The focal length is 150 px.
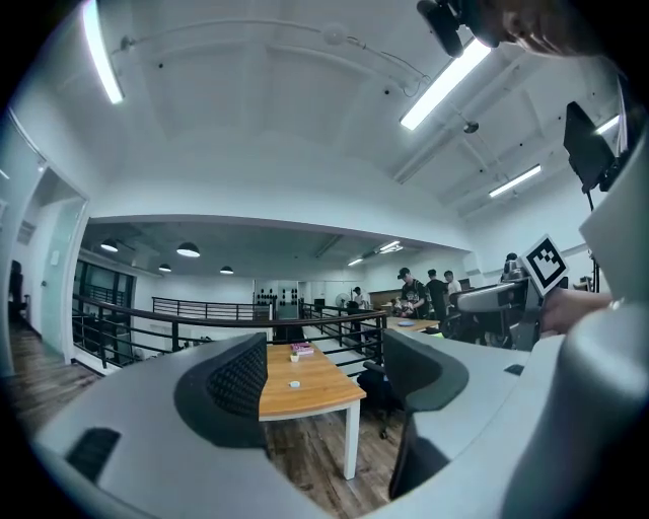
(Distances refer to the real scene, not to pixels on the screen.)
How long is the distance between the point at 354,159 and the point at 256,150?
1698 millimetres

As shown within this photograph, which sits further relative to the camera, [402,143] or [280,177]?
[402,143]

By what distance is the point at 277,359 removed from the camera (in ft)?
3.359

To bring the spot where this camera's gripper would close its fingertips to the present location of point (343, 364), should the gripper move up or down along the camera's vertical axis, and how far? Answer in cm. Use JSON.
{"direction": "down", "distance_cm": 123.0}

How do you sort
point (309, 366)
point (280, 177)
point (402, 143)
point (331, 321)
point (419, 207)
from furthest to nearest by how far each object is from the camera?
point (419, 207) → point (402, 143) → point (280, 177) → point (331, 321) → point (309, 366)

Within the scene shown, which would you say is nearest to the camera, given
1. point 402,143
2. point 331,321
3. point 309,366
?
point 309,366

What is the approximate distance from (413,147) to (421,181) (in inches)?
34.81

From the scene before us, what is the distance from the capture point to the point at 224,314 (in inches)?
237.14

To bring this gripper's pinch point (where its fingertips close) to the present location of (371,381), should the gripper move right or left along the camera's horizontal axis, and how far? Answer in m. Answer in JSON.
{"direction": "right", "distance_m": 0.395}

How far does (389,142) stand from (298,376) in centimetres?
332.8

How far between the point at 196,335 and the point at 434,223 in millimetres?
9535

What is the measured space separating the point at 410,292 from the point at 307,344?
219.8cm

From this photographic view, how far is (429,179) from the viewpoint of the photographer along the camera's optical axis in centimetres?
277.5

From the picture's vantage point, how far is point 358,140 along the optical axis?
2210 millimetres

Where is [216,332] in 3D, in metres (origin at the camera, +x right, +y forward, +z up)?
(-4.913, 5.616, -3.342)

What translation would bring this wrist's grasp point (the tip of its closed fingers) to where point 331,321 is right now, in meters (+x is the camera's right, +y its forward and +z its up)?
(0.048, 1.603, -0.687)

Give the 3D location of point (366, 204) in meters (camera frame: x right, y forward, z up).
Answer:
(0.642, 2.330, 0.869)

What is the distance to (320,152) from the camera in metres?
2.298

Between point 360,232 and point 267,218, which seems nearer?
point 267,218

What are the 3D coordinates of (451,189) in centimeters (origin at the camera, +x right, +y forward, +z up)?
(301.0, 289.1, 167.4)

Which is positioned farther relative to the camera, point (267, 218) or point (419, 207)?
point (419, 207)

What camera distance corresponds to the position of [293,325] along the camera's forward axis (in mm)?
1576

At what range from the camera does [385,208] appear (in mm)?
2469

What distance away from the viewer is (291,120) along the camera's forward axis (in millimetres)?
1864

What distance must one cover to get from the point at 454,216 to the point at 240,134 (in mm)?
5206

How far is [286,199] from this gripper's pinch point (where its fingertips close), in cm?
202.0

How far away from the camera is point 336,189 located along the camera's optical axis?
86.70 inches
